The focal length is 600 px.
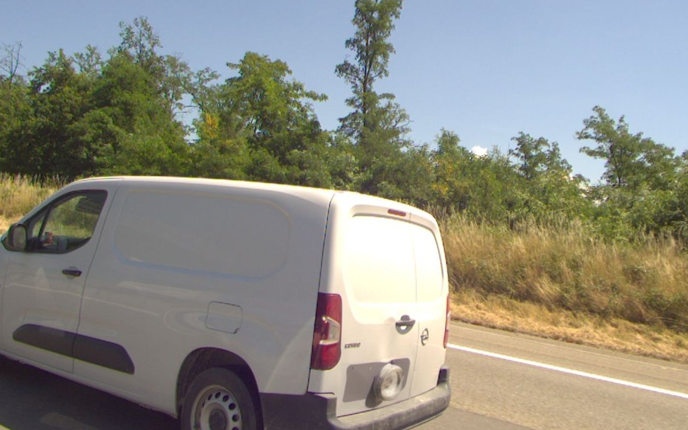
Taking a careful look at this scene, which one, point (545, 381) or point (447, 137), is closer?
point (545, 381)

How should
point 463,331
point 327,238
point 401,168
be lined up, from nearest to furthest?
point 463,331 → point 327,238 → point 401,168

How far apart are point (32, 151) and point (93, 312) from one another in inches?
1810

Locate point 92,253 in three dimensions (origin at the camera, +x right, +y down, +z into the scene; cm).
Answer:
(-185, 28, 461)

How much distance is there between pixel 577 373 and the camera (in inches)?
373

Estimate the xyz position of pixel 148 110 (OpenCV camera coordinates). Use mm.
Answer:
(-13825, -7069, 44393)

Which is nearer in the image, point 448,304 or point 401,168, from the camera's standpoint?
point 448,304

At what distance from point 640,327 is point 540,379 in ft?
22.8

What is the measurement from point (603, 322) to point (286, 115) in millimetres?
26237

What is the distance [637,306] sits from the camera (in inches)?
552

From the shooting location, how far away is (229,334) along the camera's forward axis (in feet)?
11.9

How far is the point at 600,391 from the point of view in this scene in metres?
7.80

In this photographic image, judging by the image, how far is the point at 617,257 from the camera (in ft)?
49.6

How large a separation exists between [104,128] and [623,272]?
37076 mm

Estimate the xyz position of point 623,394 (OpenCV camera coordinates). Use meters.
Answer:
(3.81, 2.34, 7.79)

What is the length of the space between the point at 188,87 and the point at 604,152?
42.0 metres

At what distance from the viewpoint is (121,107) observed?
144ft

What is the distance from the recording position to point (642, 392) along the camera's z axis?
8144 mm

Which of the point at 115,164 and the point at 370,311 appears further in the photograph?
the point at 115,164

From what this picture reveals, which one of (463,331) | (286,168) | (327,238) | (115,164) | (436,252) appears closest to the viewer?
(463,331)

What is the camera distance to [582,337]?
12922 mm

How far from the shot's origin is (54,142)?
45.4m

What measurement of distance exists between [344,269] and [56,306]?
8.45 feet
